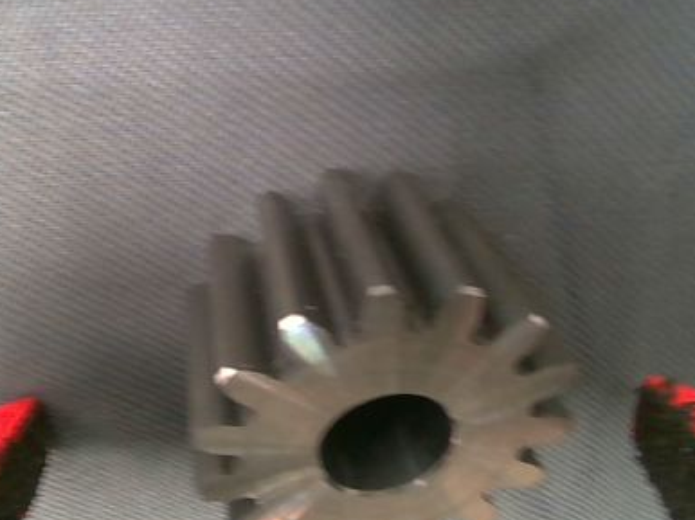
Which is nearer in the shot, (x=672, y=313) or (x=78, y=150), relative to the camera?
(x=78, y=150)

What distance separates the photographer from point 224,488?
0.079 m

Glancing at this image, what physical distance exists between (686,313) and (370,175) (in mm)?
57

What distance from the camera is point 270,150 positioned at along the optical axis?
8.2 cm

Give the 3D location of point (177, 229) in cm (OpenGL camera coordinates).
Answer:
(-2.2, 0.4, -8.6)

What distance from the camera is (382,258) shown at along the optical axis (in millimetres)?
75

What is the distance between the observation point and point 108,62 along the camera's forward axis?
7.3 centimetres

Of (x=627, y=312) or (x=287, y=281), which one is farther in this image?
(x=627, y=312)

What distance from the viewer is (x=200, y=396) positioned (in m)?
0.078

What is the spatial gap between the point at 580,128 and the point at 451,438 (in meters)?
0.042

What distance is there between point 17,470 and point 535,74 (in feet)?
0.265

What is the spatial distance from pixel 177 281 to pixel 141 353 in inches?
0.51

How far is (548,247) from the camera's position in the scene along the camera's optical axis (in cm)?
9.8

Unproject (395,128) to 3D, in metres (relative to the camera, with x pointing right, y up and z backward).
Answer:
(0.006, 0.016, -0.084)

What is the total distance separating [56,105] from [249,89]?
22 mm

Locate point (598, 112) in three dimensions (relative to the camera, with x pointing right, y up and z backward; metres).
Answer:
(0.031, 0.019, -0.089)

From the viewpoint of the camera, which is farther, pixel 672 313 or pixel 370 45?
pixel 672 313

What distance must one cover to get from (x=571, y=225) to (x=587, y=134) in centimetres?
1.3

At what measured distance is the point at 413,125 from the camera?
84mm

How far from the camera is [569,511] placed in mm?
135

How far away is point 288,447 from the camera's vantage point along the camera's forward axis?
78 mm
